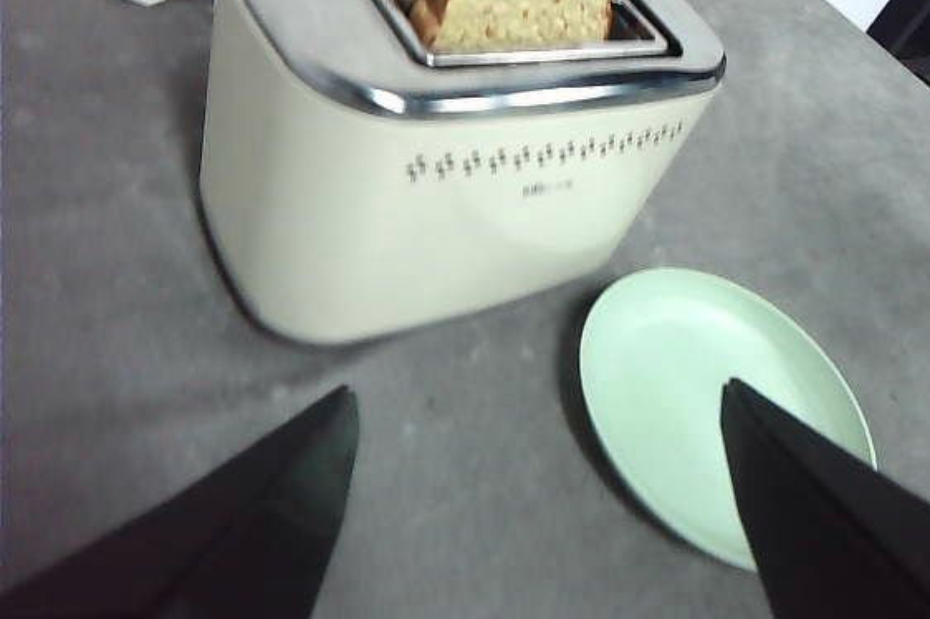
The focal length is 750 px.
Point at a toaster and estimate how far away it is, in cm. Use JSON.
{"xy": [391, 184], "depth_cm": 31.7}
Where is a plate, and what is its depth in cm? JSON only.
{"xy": [671, 333], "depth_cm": 51.6}
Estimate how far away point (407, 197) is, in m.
0.328
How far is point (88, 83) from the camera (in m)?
0.481
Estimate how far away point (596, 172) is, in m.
0.396
